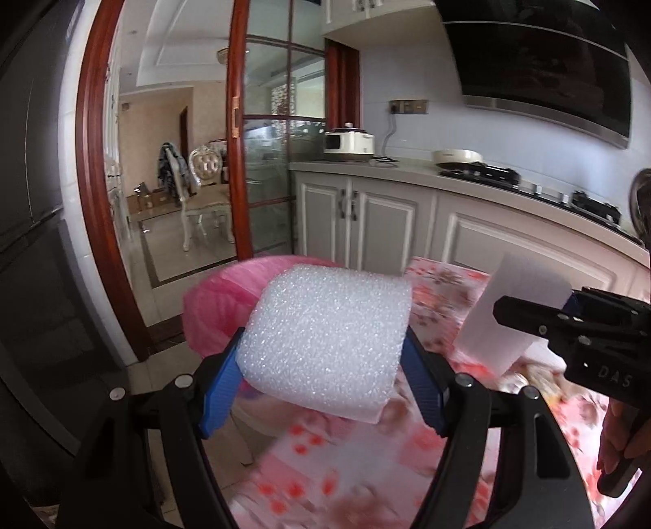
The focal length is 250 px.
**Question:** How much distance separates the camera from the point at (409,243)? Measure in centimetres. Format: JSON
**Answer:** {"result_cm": 88.6}

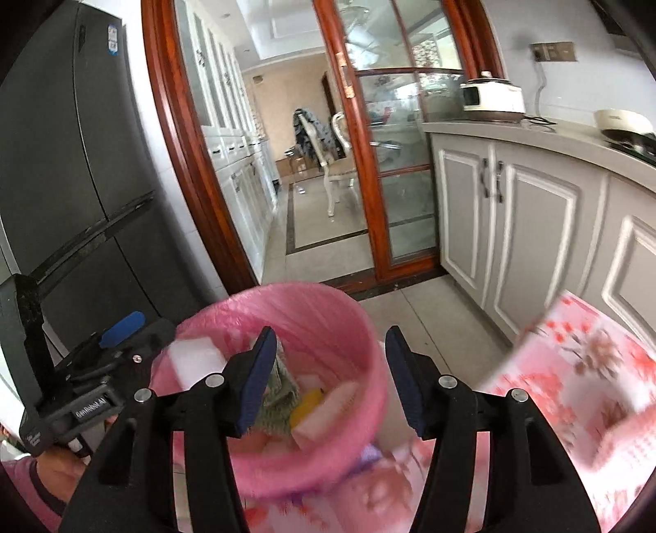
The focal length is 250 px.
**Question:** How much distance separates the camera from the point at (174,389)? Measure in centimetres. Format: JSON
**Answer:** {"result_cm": 21.3}

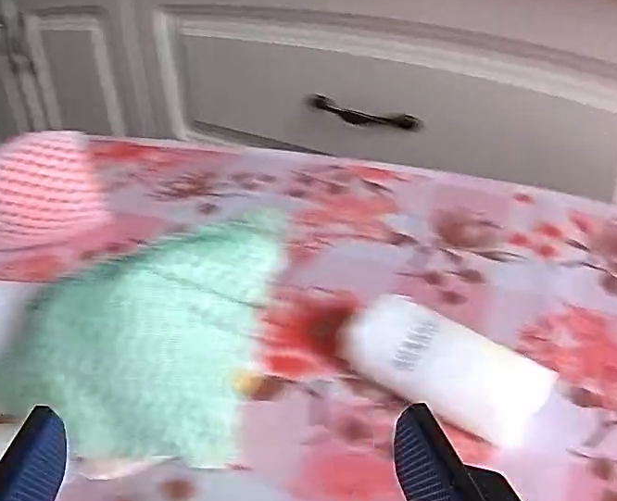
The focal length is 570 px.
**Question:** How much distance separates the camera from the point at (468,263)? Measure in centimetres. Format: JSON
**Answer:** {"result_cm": 34.6}

